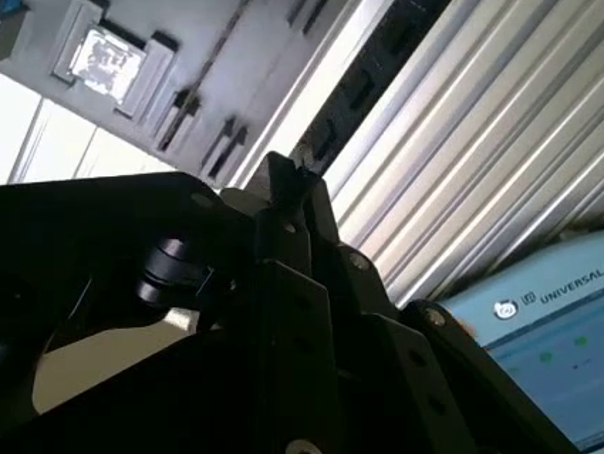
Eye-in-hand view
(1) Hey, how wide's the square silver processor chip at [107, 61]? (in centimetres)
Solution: 3.5
